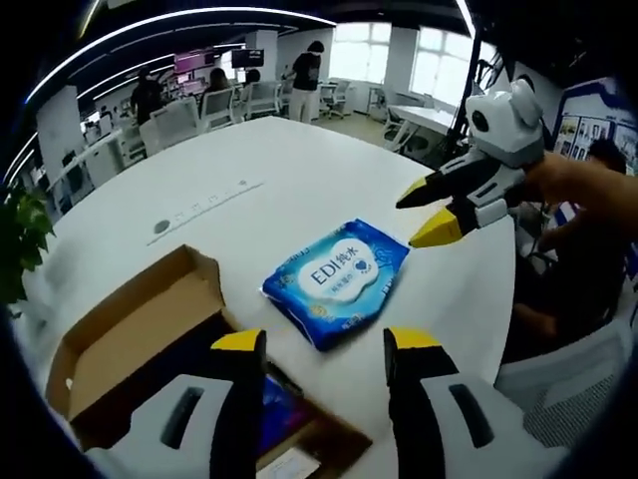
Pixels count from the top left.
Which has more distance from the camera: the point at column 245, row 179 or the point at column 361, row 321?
The point at column 245, row 179.
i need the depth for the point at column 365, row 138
314.2 centimeters.
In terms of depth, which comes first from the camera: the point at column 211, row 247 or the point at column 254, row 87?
The point at column 211, row 247.
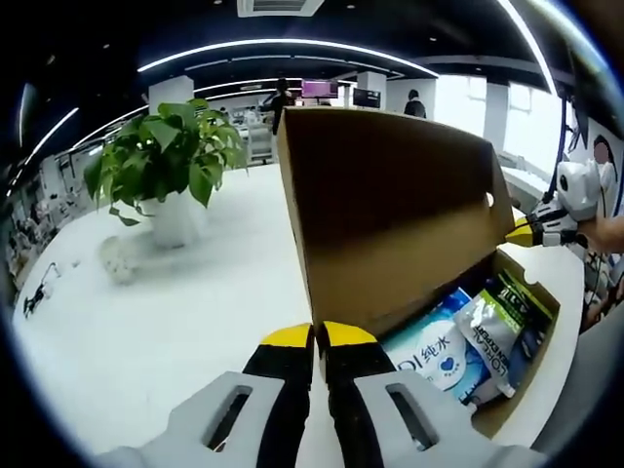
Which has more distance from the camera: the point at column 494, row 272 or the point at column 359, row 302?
The point at column 494, row 272.
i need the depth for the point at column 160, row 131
20.3 centimeters.
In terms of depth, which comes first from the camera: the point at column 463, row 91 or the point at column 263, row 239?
The point at column 263, row 239.
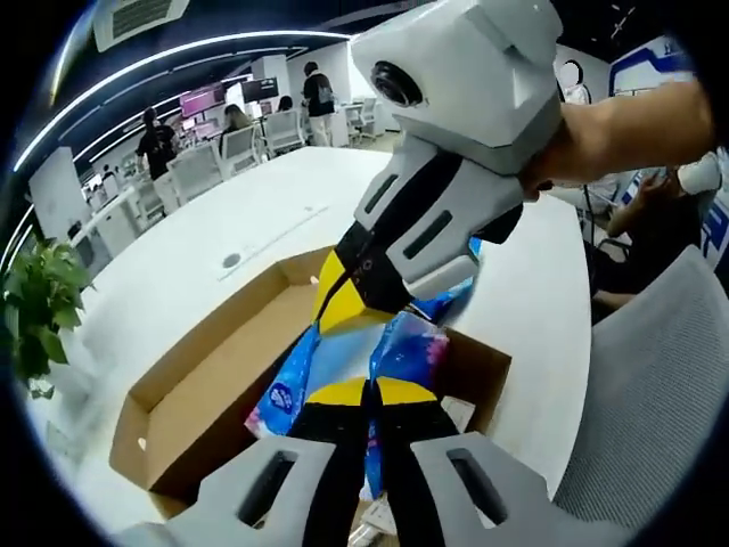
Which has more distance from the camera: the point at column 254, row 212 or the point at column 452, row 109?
The point at column 254, row 212.
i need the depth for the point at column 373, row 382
11.1 centimeters.
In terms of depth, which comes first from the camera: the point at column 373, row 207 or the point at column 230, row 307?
The point at column 373, row 207.
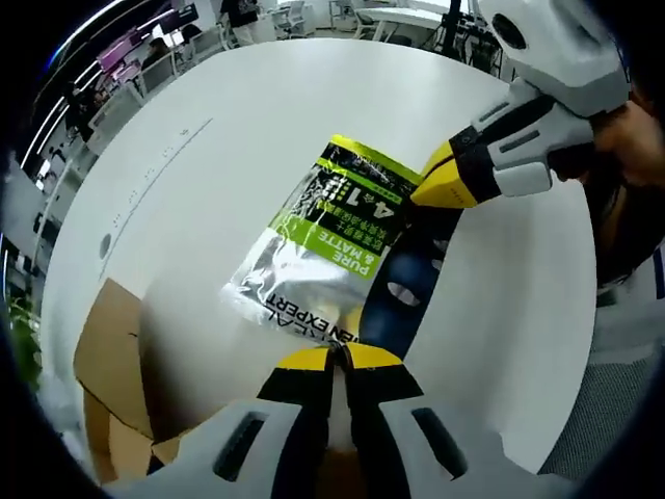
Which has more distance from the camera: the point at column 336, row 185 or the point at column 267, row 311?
The point at column 336, row 185.
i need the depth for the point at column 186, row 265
15.4 centimeters.
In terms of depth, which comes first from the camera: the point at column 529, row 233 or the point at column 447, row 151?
The point at column 447, row 151.
